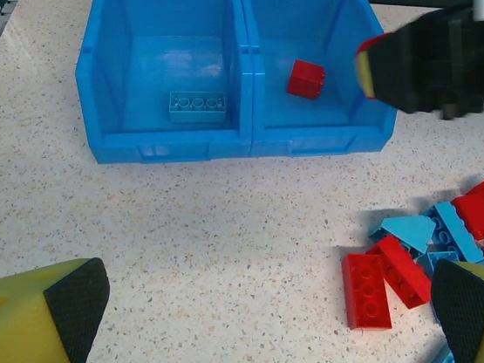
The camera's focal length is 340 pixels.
**Question:** Suppose the image were accidentally flipped horizontally. Would the blue brick at 452,236 then show up to the left or right of the red lego at 363,273?
**Answer:** left

**Question:** In image terms, which way, right or left, should the gripper shift to go from the red lego at 363,273 over to the blue brick at 452,236?
**Answer:** right

